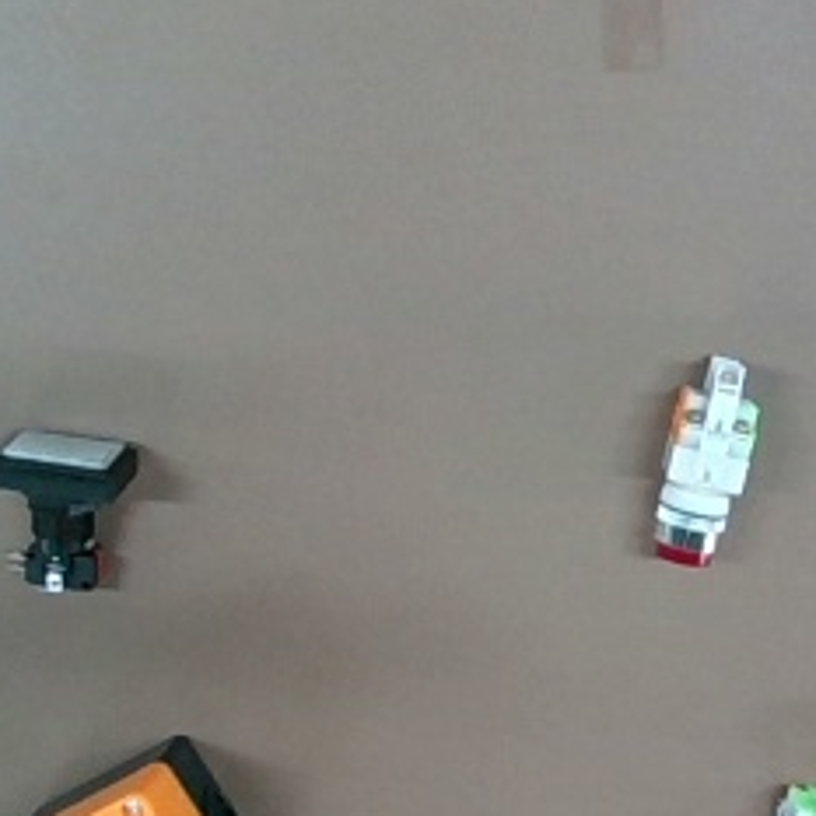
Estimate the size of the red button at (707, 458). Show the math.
True size ≈ 8.3 cm
Edges: (685, 563), (729, 358)
Size in pixels = √((729 - 685)² + (563 - 358)²) = 210 px
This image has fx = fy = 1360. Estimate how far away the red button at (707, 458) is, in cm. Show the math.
Distance from the camera = focal length × true size / size in pixels = 1360 × 8.3 / 210 = 53.8 cm
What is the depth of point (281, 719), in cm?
57.9
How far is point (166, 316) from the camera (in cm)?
54.2
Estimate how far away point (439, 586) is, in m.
0.569
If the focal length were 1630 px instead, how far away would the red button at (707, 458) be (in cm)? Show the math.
Distance from the camera = focal length × true size / size in pixels = 1630 × 8.3 / 210 = 64.4 cm
